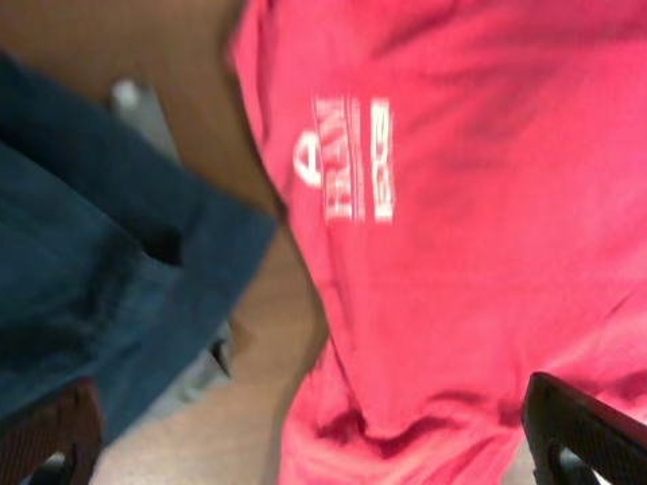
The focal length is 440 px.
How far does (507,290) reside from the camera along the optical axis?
0.369 meters

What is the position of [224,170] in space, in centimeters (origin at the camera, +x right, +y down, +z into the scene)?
(-8.5, -6.2, 37.4)

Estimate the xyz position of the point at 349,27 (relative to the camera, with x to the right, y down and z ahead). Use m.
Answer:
(0.022, -0.181, 0.369)

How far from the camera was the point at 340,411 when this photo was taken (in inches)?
14.54

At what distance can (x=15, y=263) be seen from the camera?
279mm

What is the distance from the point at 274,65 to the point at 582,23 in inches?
10.15

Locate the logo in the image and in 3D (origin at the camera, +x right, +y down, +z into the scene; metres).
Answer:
(348, 177), at (0.021, -0.055, 0.370)

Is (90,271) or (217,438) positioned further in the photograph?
(217,438)

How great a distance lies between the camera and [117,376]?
270 millimetres

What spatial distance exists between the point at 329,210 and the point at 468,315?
14.6 cm

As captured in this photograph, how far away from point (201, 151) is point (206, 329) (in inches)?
5.96

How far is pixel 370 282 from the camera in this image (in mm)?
372

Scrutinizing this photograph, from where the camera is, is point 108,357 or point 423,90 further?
point 423,90

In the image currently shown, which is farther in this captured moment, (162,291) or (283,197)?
(283,197)

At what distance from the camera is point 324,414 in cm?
36.9

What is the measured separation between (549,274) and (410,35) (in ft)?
0.758

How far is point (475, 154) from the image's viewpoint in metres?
0.368

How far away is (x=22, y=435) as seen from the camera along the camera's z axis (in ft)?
0.227
